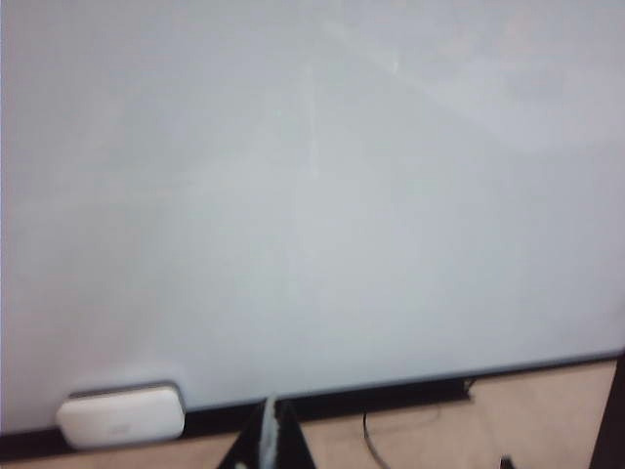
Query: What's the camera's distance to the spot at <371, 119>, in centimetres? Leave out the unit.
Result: 38.9
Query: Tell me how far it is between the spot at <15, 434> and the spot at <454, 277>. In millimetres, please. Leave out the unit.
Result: 538
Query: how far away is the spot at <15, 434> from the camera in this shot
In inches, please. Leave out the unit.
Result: 20.5
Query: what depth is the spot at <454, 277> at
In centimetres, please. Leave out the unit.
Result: 46.8
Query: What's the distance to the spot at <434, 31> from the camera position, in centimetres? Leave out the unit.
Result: 36.1
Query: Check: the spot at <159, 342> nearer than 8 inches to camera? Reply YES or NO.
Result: NO
